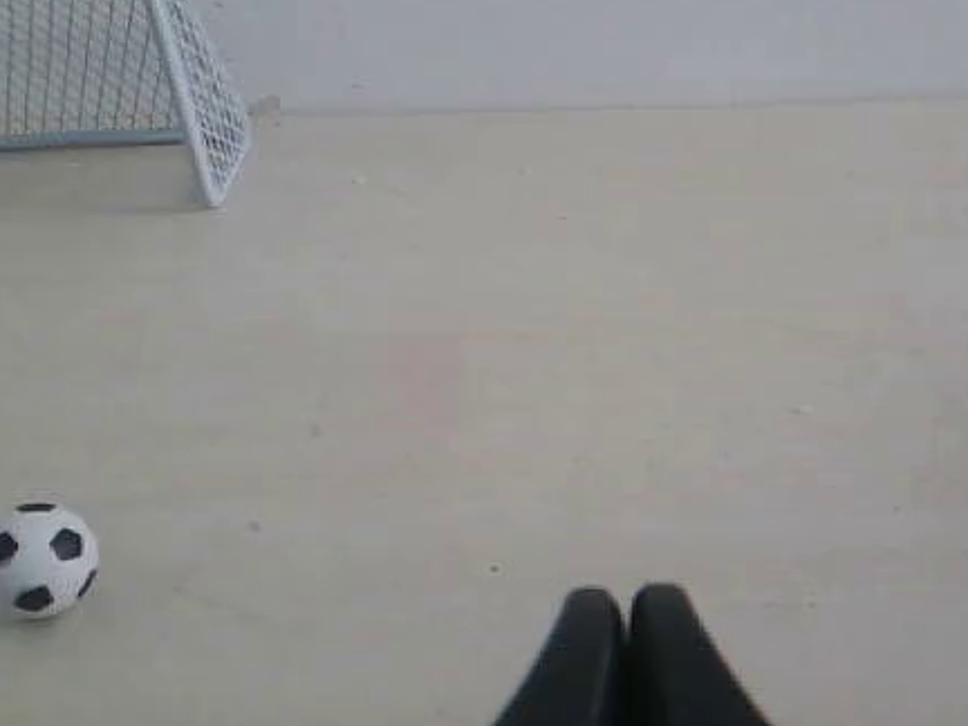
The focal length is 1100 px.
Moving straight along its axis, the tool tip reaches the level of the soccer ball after nineteen centimetres.
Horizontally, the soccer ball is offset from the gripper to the left.
